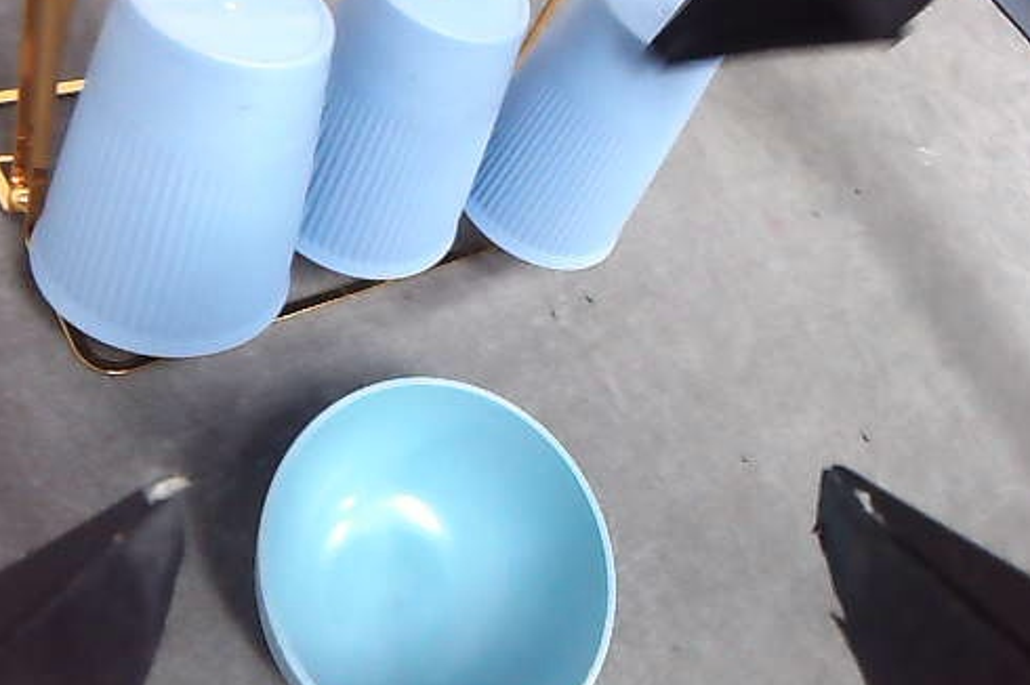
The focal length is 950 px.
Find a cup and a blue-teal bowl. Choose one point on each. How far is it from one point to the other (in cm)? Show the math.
Cup: at (162, 240), depth ≈ 28.1 cm
Blue-teal bowl: at (434, 576), depth ≈ 34.2 cm
Gap across the image ≈ 14.0 cm
Depth gap = 34.2 − 28.1 = 6.1 cm
Straight-line distance = √(gap across the image² + depth gap²) = √(14.0² + 6.1²) = 15.3 cm
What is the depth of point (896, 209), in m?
0.640
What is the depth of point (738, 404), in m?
0.477
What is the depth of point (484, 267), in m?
0.453
